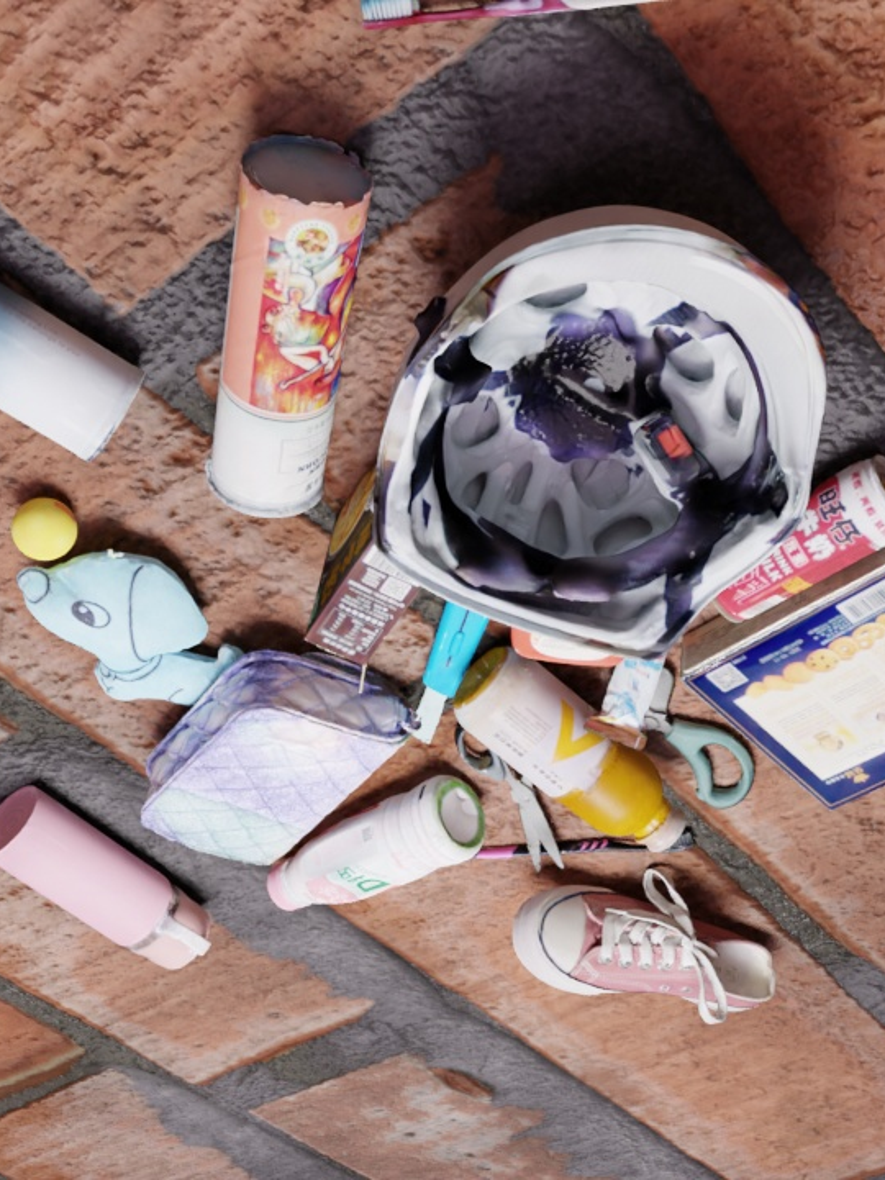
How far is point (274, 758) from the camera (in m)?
1.05
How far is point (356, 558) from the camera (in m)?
0.90
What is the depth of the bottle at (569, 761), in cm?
106.3
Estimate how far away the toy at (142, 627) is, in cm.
102.7
